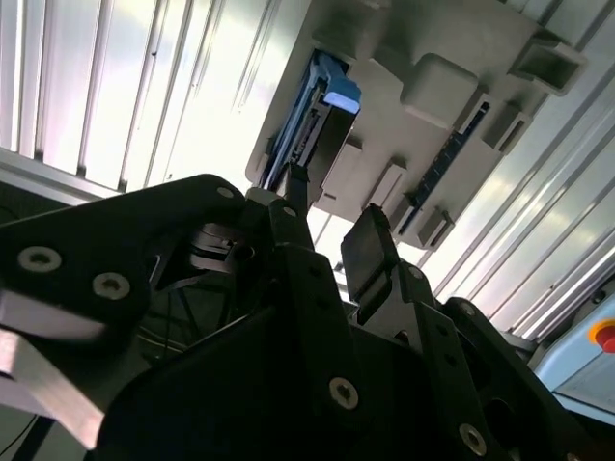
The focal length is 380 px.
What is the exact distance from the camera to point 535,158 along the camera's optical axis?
36.0cm

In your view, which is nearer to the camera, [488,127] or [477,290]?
[488,127]

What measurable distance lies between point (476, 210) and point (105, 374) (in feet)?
1.27

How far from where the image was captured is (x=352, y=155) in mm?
340

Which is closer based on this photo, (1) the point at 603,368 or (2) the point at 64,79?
(2) the point at 64,79

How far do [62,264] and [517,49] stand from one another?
1.159 feet

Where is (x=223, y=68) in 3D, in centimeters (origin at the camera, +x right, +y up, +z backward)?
(-7.1, 13.6, -32.0)

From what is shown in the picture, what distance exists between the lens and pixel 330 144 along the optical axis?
0.19 m

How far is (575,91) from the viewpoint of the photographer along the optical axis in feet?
1.08

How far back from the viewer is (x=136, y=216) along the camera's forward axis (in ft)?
0.28

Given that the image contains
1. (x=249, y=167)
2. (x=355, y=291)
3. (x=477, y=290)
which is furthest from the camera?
(x=477, y=290)

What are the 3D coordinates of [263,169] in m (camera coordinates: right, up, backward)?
(-0.041, 0.056, -0.350)

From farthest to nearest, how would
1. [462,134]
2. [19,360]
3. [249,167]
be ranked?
[249,167] > [462,134] > [19,360]

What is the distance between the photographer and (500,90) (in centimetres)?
32.0

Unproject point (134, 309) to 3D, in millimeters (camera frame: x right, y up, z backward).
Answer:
(-29, -13, -64)

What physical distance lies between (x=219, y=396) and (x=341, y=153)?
294 mm

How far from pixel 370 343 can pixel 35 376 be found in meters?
0.06

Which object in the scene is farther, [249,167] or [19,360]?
[249,167]

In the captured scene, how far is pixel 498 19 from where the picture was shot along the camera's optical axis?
294 millimetres

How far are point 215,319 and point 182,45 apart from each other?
50.30 inches

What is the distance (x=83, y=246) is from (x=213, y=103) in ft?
0.96

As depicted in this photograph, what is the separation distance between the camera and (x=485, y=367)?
10.2 centimetres

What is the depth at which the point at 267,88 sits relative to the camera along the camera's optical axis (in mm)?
328
